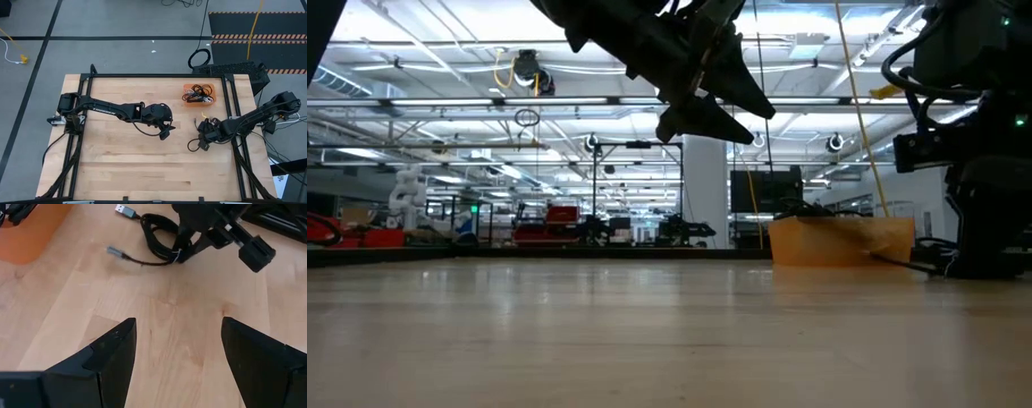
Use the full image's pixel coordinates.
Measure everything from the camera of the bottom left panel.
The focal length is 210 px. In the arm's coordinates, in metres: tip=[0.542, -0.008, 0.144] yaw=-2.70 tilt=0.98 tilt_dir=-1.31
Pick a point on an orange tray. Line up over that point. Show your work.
Orange tray: at (24, 227)
Where the gripper would land: (133, 384)
Error right in the picture ≈ -0.130 m
Error up in the picture ≈ 0.128 m
Picture right, in the arm's axes = (cos(yaw), sin(yaw)) = (cos(-2.70), sin(-2.70)) = (-0.904, -0.427)
Picture up, in the arm's axes = (-sin(yaw), cos(yaw)) = (0.427, -0.904)
Move = error right * picture right + error up * picture up = -0.130 * (-0.904, -0.427) + 0.128 * (0.427, -0.904) = (0.172, -0.060) m
Goal = tip + move = (0.542, -0.008) + (0.172, -0.060) = (0.714, -0.068) m
Length of the move = sqrt(0.172^2 + (-0.060)^2) = 0.182 m
Lined up already (within 0.02 m)? 0.182 >= 0.02, so no
